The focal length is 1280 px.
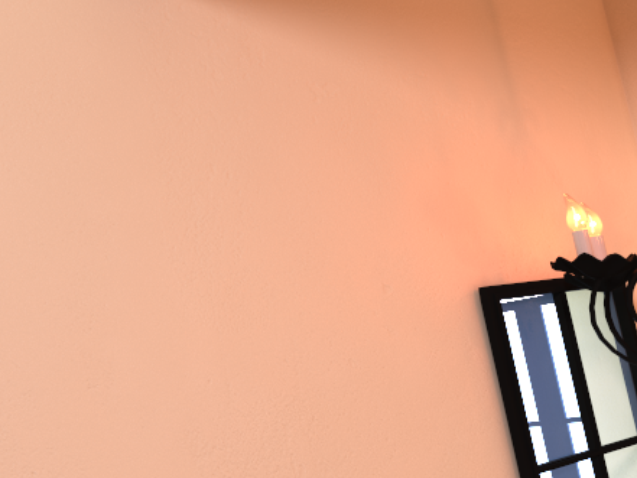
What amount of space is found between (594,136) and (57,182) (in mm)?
1315

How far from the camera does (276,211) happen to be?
189cm

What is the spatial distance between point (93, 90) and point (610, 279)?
101 centimetres

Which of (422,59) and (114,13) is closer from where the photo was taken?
(114,13)

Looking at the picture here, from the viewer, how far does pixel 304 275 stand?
6.25ft

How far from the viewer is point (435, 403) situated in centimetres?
205

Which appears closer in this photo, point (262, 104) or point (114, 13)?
point (114, 13)

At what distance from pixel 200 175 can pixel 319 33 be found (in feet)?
1.30

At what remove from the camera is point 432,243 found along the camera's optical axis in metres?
2.14

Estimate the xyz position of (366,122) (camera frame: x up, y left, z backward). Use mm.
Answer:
(192, -78, -2092)

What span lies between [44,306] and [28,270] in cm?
5

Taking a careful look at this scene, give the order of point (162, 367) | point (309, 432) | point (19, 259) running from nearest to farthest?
point (19, 259), point (162, 367), point (309, 432)

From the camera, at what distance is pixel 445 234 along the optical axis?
2167mm

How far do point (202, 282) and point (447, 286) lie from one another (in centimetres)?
53

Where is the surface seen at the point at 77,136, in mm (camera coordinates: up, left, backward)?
(134, 315, -1667)

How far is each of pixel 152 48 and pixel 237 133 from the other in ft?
0.59

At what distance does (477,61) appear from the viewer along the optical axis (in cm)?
236

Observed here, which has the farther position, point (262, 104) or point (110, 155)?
point (262, 104)

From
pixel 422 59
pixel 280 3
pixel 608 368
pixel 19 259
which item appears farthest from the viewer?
pixel 608 368

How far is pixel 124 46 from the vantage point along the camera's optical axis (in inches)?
69.5

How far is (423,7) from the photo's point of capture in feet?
7.50

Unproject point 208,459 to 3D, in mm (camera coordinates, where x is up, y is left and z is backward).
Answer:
(-293, 146, -1703)

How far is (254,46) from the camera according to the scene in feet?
6.40
